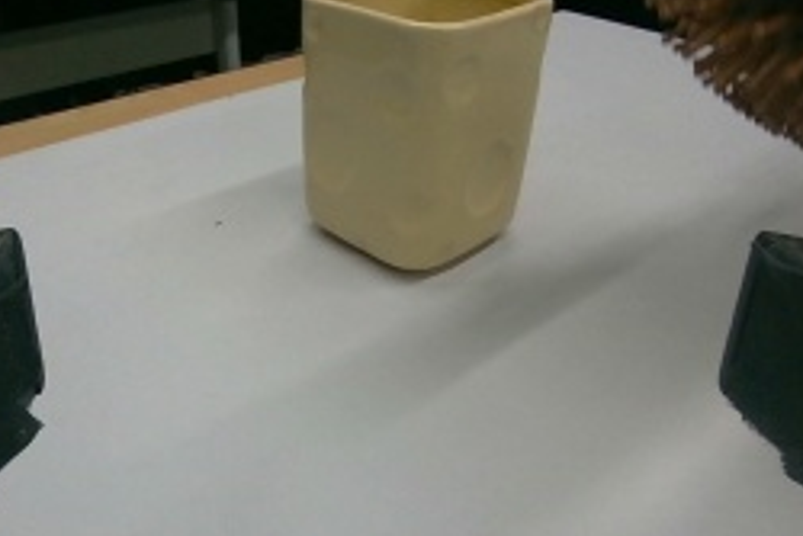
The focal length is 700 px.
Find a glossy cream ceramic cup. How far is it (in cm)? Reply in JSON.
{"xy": [422, 36], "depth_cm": 24.4}
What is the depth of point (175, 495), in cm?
20.6
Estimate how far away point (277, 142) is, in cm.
42.5
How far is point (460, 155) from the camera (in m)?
0.27
